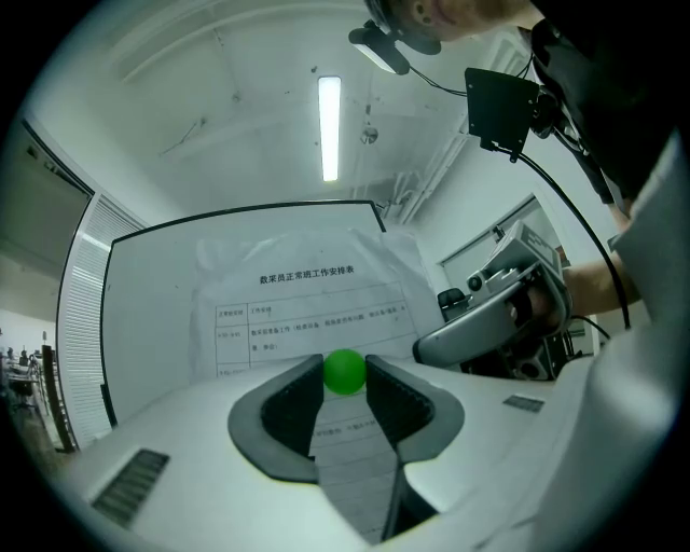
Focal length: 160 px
**Question:** Let me check the distance from the ceiling tube light at 330,126 to pixel 342,194. Round it.
**Answer:** Approximately 181 centimeters.

**Question:** How far from the camera would you say the ceiling tube light at 330,126 is? Round it.
**Answer:** It's about 121 centimeters away.

**Question:** Between pixel 485,250 and pixel 408,187, which is nearer the lens?
**Answer:** It looks like pixel 485,250 is nearer.

**Question:** Tell me if pixel 378,202 is nearer to the camera than 800 centimeters.
**Answer:** Yes.

